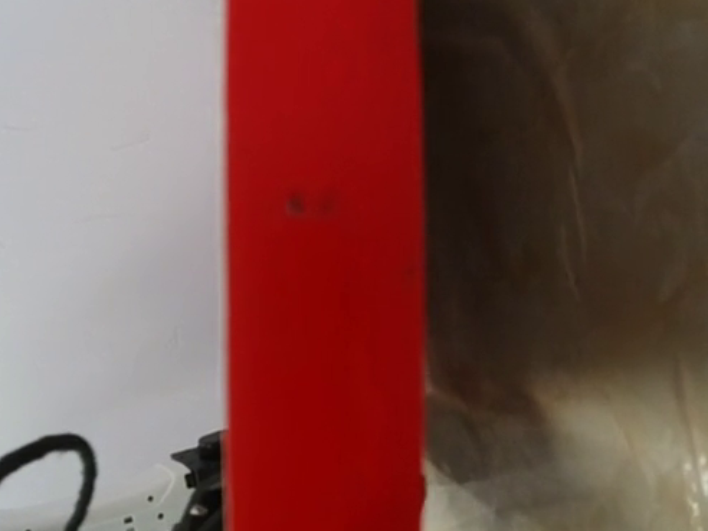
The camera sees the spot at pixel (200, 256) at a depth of 85.6 centimetres.
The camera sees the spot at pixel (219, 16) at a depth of 83.0 centimetres.
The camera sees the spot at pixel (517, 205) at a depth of 28.1 centimetres.
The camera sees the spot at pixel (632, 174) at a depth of 20.7 centimetres.
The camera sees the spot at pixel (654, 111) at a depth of 19.3 centimetres.
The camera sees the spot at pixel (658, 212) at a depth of 19.8 centimetres.
